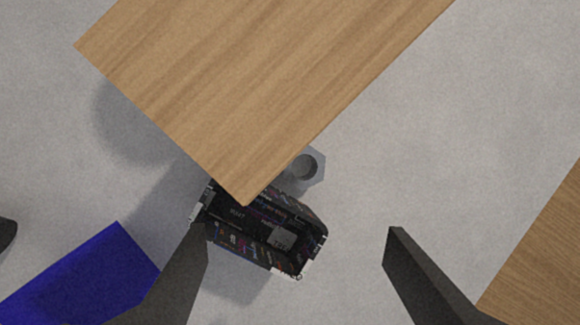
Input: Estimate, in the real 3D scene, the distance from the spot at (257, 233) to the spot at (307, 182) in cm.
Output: 6.0 cm
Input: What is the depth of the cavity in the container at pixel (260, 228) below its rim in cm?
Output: 3.9 cm
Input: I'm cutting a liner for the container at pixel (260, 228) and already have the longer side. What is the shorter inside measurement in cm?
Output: 3.9 cm
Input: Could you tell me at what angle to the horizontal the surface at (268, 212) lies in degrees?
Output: 0°
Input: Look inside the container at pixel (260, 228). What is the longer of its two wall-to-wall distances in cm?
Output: 8.1 cm
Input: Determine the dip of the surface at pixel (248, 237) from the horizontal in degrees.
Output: 89°
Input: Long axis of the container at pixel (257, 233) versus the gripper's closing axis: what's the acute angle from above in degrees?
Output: 30°
